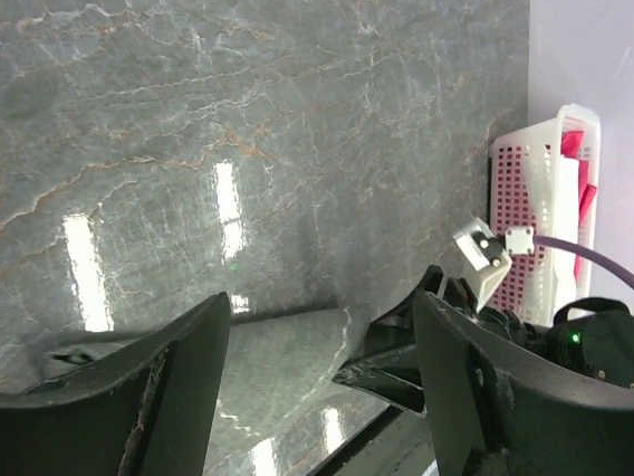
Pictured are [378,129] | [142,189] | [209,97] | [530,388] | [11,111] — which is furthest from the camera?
[378,129]

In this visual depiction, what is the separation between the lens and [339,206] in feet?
1.33

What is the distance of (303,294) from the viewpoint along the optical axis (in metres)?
0.38

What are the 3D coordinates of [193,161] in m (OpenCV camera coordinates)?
(-0.082, -0.051, 0.292)

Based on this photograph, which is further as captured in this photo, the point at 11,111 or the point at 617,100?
the point at 617,100

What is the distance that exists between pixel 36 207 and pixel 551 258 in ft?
1.93

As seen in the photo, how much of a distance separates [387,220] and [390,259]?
0.04 metres

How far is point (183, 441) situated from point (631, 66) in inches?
33.55

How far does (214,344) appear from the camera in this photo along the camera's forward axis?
0.419 feet

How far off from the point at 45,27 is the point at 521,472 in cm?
27.2

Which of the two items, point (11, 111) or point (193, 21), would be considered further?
point (193, 21)

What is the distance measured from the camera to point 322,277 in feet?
1.30

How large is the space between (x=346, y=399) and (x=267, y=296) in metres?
0.16

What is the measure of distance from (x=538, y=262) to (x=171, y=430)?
608mm

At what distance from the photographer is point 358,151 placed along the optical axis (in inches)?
16.52

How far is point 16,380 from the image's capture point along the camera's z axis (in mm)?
227

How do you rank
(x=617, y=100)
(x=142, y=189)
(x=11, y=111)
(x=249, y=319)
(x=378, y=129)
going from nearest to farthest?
(x=11, y=111) → (x=142, y=189) → (x=249, y=319) → (x=378, y=129) → (x=617, y=100)

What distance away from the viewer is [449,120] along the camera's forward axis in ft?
1.80

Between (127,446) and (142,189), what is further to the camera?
(142,189)

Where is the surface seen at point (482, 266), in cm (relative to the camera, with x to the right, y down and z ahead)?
(12.7, 2.2, 33.1)

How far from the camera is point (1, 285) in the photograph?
0.22 meters

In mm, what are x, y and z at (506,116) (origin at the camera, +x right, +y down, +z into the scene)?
(300, -192, 688)

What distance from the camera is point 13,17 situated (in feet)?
0.70
